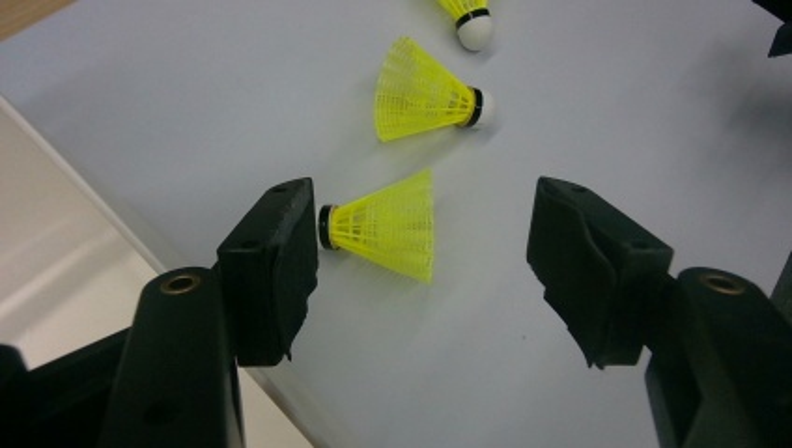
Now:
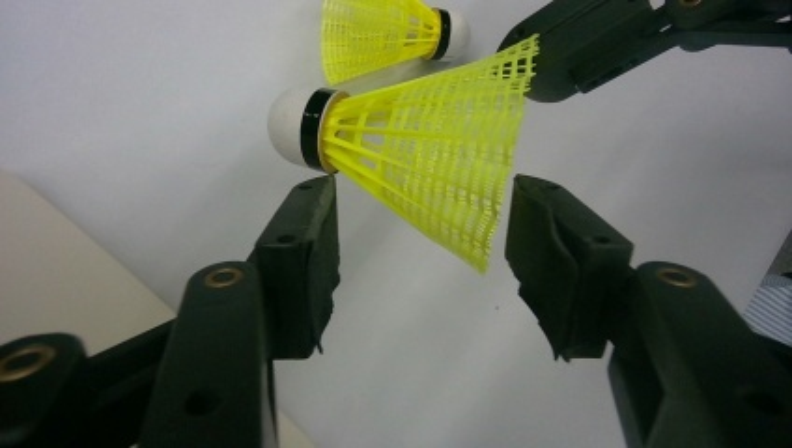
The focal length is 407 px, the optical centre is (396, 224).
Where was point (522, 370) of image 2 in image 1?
[548, 395]
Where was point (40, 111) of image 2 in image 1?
[142, 151]
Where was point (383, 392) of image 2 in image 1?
[423, 410]
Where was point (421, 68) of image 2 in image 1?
[453, 133]
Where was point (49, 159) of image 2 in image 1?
[145, 190]
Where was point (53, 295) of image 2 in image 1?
[135, 304]
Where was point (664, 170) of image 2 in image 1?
[662, 224]
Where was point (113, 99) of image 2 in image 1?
[201, 145]
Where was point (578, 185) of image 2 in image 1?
hidden
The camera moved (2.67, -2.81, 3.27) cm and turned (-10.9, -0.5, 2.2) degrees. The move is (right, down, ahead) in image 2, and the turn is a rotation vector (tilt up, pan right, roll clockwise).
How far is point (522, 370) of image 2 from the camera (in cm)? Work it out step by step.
Match in image 1: (548, 395)
Lens distortion: small
Without the rotation = (548, 395) rotated by (10.9, 0.5, -2.2) degrees = (548, 305)
Parallax in y = 305 − 370 = -65 px
Pixels from centre = 305 − 224 = 81 px
Depth = (focal length × move down − pixels from centre × move ahead) ÷ parallax = (407 × (-2.81) − 81 × 3.27) ÷ (-65) = (-1143.67 − 264.87) ÷ (-65) = -1408.54 ÷ (-65) = 21.7 cm
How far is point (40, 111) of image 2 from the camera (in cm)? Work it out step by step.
Match in image 1: (142, 151)
Lens distortion: small
Without the rotation = (142, 151) rotated by (10.9, 0.5, -2.2) degrees = (130, 78)
Parallax in x = 130 − 40 = 90 px
Pixels from centre = 130 − 396 = -266 px
Depth = (focal length × move right − pixels from centre × move ahead) ÷ parallax = (407 × 2.67 − (-266) × 3.27) ÷ 90 = (1086.69 − (-869.82)) ÷ 90 = 1956.51 ÷ 90 = 21.7 cm
